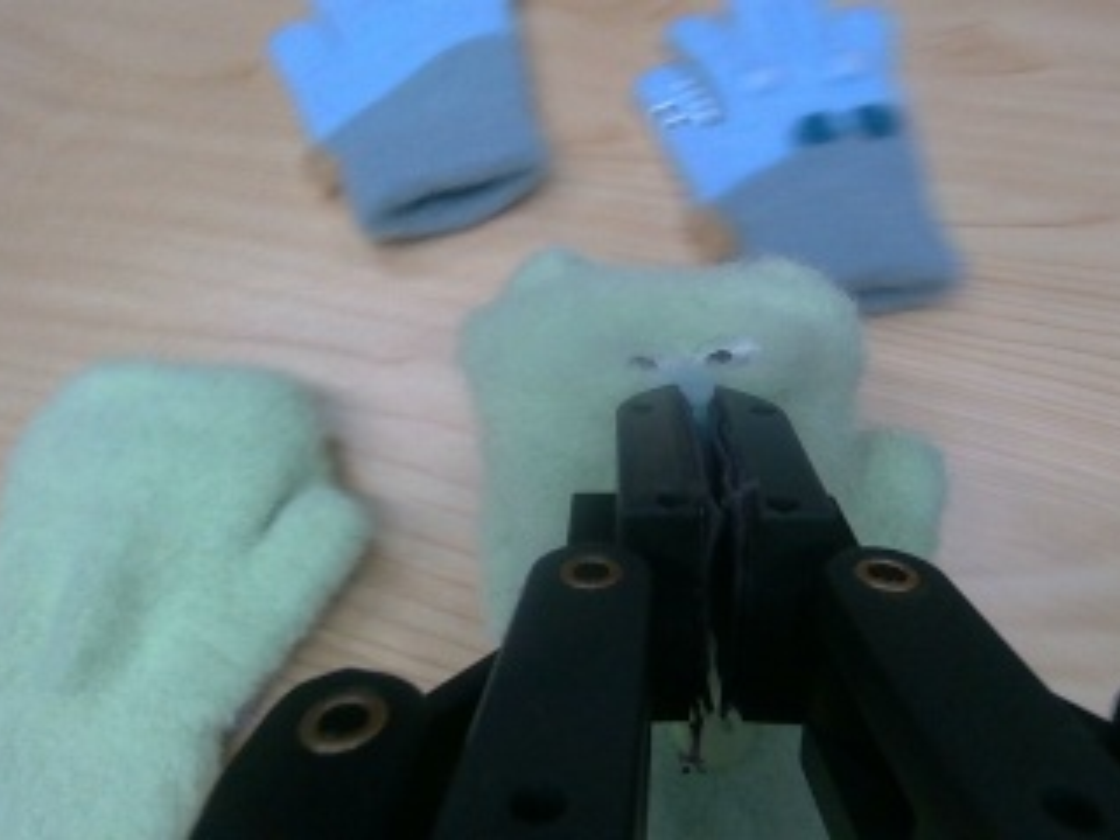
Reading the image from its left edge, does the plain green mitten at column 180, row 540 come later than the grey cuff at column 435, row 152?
No
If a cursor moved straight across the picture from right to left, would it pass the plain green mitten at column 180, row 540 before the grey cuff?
No
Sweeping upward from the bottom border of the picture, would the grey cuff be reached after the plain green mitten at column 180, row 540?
Yes
